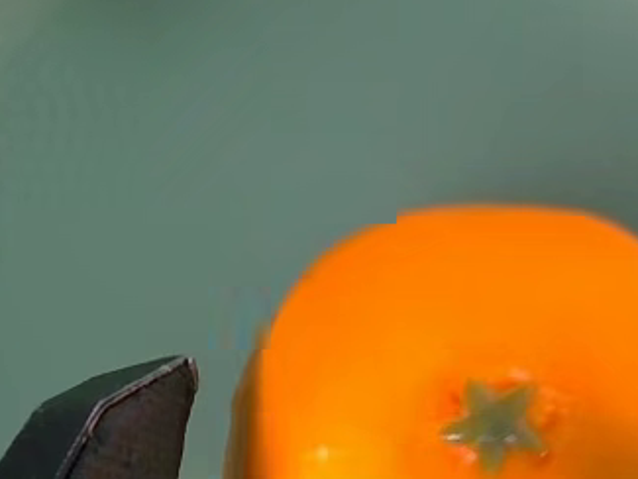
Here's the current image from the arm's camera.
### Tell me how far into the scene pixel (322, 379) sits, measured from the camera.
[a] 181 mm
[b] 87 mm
b

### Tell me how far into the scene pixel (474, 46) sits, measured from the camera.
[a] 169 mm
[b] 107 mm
a

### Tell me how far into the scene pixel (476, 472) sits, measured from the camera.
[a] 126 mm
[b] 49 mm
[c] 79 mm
c

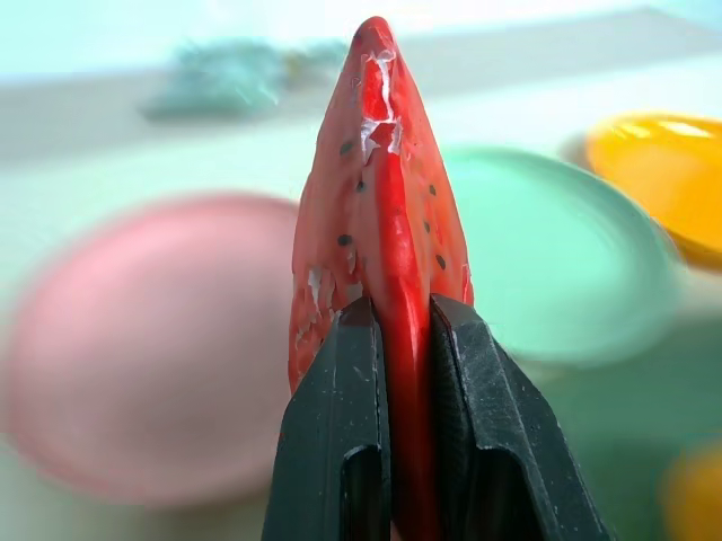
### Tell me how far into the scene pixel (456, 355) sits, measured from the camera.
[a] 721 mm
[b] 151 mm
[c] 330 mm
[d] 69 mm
d

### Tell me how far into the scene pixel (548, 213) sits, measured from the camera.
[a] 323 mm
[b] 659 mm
a

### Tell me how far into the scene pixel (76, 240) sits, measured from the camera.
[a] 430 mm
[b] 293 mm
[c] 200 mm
b

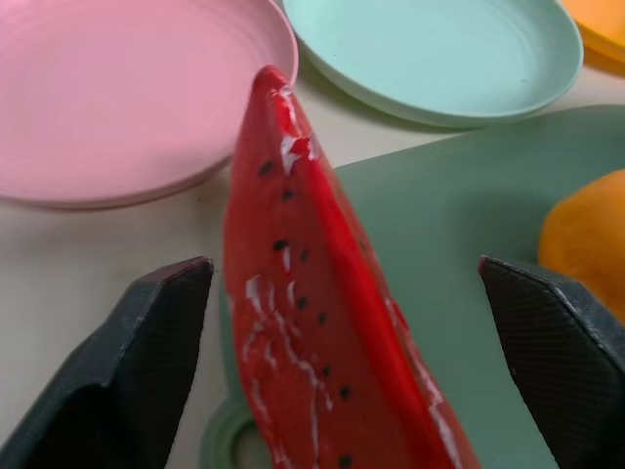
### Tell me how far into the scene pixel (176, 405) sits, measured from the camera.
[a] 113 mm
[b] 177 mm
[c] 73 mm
c

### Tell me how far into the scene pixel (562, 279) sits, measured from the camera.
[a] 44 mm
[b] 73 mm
b

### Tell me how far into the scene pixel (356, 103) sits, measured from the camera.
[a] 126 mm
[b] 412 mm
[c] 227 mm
c

